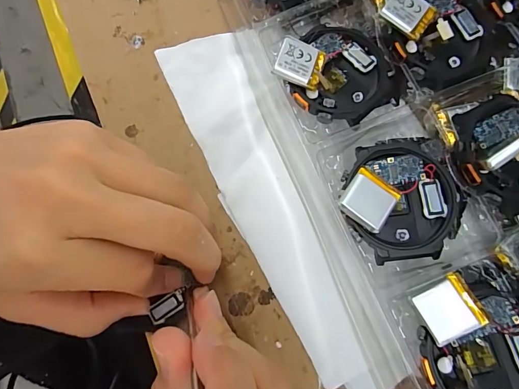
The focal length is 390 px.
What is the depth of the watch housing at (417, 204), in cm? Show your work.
Edges: (404, 139), (404, 260)
True size ≈ 5.5 cm
Apparent size = 260 − 139 = 121 px
Depth = focal length × true size / apparent size = 390 × 5.5 / 121 = 17.7 cm
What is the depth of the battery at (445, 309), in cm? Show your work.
Edges: (436, 284), (466, 336)
True size ≈ 2.4 cm
Apparent size = √((466 − 436)² + (336 − 284)²) = 60 px
Depth = focal length × true size / apparent size = 390 × 2.4 / 60 = 15.6 cm
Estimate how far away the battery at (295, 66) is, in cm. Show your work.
Edges: (274, 61), (320, 79)
True size ≈ 2.4 cm
Apparent size = √((320 − 274)² + (79 − 61)²) = 49 px
Depth = focal length × true size / apparent size = 390 × 2.4 / 49 = 19.1 cm
